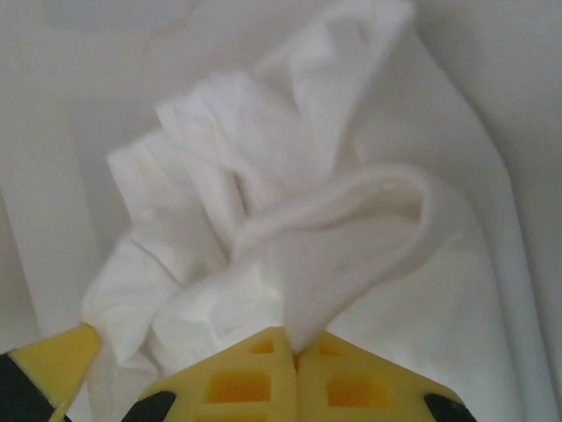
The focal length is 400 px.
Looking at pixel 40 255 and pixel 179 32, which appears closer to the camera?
pixel 179 32

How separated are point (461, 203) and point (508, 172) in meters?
0.017

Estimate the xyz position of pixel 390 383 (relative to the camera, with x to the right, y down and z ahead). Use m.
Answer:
(0.019, 0.030, 0.068)

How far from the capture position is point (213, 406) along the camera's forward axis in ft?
0.201

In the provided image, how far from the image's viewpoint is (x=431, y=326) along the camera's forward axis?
0.455 ft

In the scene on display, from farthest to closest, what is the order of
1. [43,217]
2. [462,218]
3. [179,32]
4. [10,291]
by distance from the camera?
[10,291]
[43,217]
[179,32]
[462,218]

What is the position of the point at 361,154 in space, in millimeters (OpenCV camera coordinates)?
(30, -21, 148)

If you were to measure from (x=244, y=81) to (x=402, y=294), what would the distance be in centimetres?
11.0

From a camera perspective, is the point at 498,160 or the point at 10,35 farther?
the point at 10,35

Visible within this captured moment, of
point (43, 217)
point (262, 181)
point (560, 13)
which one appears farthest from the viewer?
point (43, 217)

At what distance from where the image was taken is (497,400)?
0.428 ft

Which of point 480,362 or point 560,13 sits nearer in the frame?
point 560,13

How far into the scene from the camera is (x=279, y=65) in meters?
0.162

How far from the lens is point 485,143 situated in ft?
0.385

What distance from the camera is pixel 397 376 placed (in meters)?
0.069

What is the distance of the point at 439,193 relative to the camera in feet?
0.419

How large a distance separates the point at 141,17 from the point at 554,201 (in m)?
0.218

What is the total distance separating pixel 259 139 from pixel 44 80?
0.259m

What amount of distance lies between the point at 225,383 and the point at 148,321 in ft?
0.508

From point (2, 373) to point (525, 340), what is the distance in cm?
22.5

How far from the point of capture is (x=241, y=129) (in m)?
0.180

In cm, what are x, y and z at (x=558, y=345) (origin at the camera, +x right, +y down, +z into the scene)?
(8.4, 4.1, 11.6)

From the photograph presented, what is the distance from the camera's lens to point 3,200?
555 millimetres
